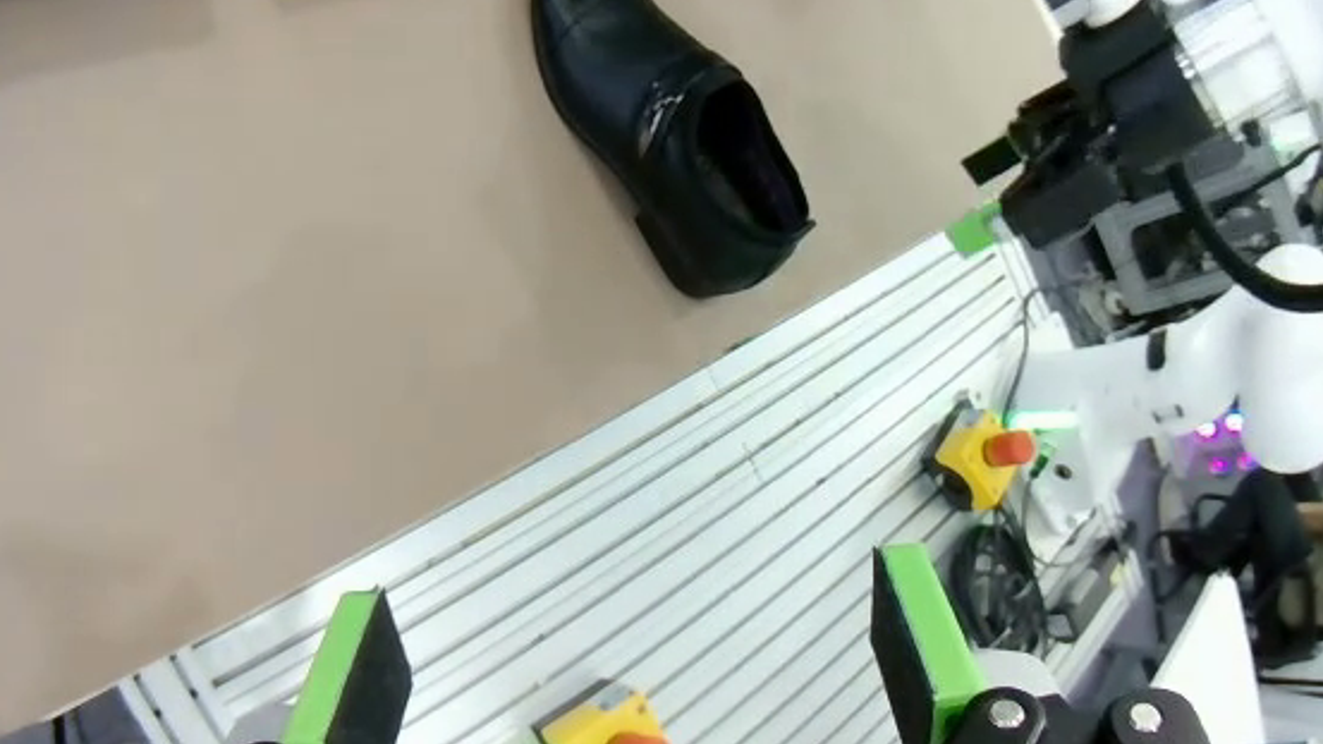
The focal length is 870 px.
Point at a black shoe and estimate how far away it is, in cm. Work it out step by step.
Pixel: (675, 123)
Edges: (593, 150), (725, 63)
Size in the image = sqrt((725 - 593)^2 + (150 - 63)^2) = 158 px
Actual size ≈ 10.0 cm
Depth = focal length * actual size / size in the image = 870 * 10.0 / 158 = 55.1 cm
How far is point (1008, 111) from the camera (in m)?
0.84
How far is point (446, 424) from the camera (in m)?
0.48
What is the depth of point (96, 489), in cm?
37.9
